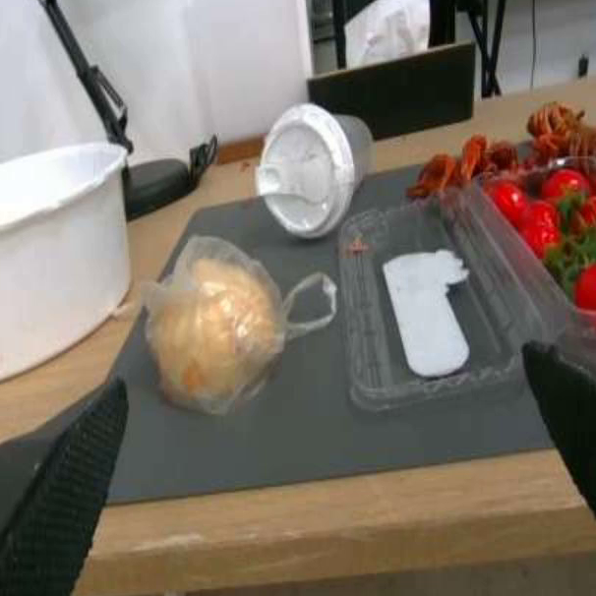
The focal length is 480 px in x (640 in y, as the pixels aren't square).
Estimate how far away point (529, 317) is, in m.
0.26
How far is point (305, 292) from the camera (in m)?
0.38
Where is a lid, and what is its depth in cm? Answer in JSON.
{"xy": [306, 165], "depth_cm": 42.2}
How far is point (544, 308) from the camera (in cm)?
25.6
